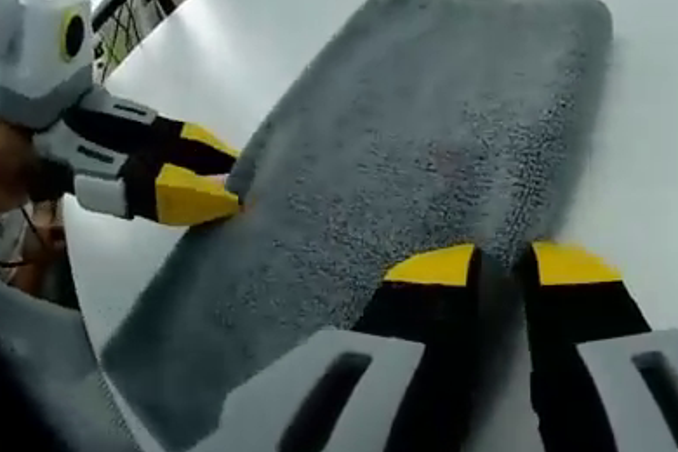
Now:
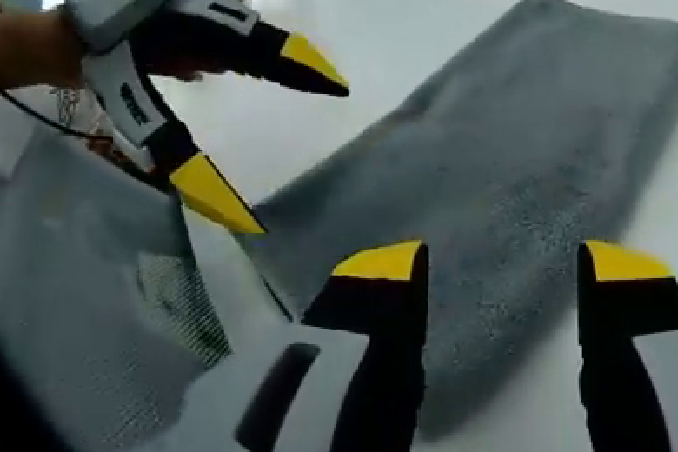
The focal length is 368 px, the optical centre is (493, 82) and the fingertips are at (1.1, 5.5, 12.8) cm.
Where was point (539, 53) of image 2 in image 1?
[388, 70]
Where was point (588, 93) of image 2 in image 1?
[467, 99]
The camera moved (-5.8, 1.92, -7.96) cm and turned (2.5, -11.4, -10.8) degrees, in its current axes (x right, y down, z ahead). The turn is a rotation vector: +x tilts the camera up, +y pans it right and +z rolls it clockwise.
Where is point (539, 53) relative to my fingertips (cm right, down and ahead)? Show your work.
Same point in image 1: (388, 70)
Lens distortion: small
Corrected for the turn = (388, 70) rotated by (-2.5, 11.4, 10.8) degrees = (466, 74)
Disparity in x = 466 - 539 = -73 px
Pixels from centre = 466 - 493 = -27 px
Depth = (focal length * move right - pixels from centre * move ahead) / disparity = (368 * (-5.8) - (-27) * (-7.96)) / (-73) = (-2134.4 - 214.92) / (-73) = -2349.32 / (-73) = 32.2 cm
Right of the camera = (x - centre x) * depth / focal length = (539 - 493) * 32.2 / 368 = 4.0 cm
Down from the camera = (y - centre y) * depth / focal length = (53 - 82) * 32.2 / 368 = -2.5 cm
Offset = (right, down, depth) - fingertips = (4.0, -2.5, 32.2) - (1.1, 5.5, 12.8) = (2.9, -8.0, 19.4) cm
Between the fingers? no
